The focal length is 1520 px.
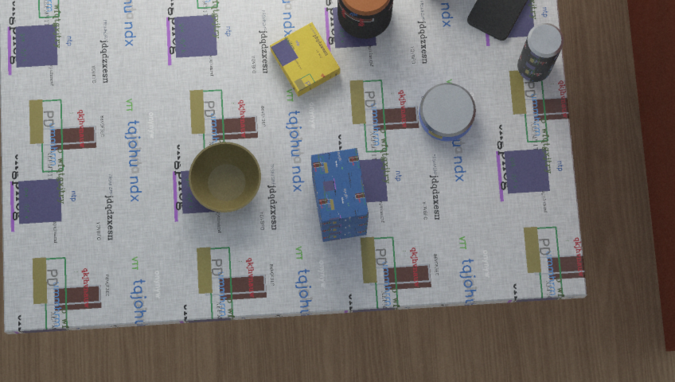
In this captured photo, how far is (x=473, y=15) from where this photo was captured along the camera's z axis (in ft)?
7.725

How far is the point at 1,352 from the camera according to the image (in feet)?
10.103

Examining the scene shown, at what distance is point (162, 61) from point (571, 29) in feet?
3.861

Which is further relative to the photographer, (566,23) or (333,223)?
(566,23)

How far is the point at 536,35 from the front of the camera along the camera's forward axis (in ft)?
7.270

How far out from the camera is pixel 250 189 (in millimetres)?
2289

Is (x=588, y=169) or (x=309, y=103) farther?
(x=588, y=169)

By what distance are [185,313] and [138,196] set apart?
19.2 cm

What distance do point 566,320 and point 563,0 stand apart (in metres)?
0.687

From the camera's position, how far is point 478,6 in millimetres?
2358

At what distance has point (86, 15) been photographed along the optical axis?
7.751 feet

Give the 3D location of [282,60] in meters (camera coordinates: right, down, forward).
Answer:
(-0.083, -0.199, 2.317)

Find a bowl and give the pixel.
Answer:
(224, 177)

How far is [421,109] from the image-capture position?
2.296 metres

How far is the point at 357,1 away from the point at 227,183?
338 millimetres

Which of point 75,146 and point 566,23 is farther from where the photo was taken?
point 566,23

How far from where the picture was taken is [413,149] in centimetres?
231.7

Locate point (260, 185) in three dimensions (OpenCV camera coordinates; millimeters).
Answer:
(-117, -9, 2305)
